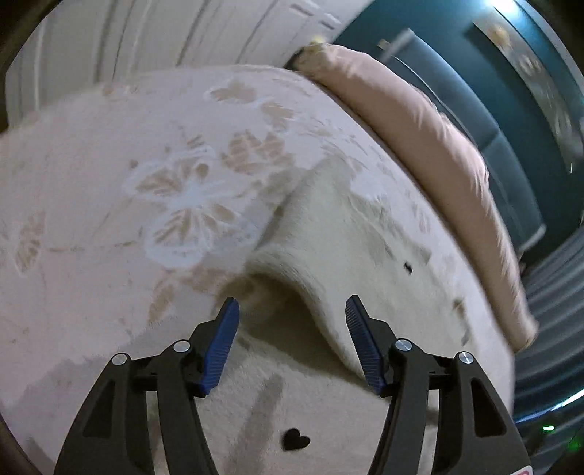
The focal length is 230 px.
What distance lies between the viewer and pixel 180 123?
18.4 centimetres

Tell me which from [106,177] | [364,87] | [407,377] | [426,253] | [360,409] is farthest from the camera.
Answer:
[364,87]

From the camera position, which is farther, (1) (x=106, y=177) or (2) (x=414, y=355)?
(1) (x=106, y=177)

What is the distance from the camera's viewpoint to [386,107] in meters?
0.48

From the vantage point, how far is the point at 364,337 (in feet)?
0.28

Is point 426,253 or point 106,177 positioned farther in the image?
point 426,253

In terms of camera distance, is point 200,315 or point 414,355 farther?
point 200,315

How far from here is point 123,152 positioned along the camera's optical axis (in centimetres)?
13.7

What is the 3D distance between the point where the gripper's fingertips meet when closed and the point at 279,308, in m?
0.03

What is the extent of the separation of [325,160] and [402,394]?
0.29 m

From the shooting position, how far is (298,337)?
153 mm

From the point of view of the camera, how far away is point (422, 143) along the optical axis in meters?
0.49

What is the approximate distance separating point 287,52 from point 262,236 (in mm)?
1535

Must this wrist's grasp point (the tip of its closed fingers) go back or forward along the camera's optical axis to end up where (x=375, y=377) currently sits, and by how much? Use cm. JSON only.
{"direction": "back", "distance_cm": 6.3}

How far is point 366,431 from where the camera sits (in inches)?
5.44

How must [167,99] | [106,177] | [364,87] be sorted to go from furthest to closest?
[364,87], [167,99], [106,177]

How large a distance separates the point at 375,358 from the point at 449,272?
17.69 inches

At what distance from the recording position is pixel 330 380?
148mm

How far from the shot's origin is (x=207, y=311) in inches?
5.13

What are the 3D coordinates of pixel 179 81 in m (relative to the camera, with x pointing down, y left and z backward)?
(-0.215, 0.151, -0.211)

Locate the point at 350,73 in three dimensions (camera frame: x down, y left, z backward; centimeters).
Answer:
(-46.0, -15.5, -46.7)

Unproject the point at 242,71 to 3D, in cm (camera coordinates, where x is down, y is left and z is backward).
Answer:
(-30.6, 9.1, -30.7)

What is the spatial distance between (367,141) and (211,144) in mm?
383

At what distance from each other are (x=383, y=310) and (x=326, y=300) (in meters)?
0.12

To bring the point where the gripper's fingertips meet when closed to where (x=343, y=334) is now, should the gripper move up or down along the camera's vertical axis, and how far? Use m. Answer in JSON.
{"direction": "down", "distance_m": 0.026}

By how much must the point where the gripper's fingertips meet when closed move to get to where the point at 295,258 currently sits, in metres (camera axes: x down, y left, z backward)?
(-0.026, -0.001, -0.004)
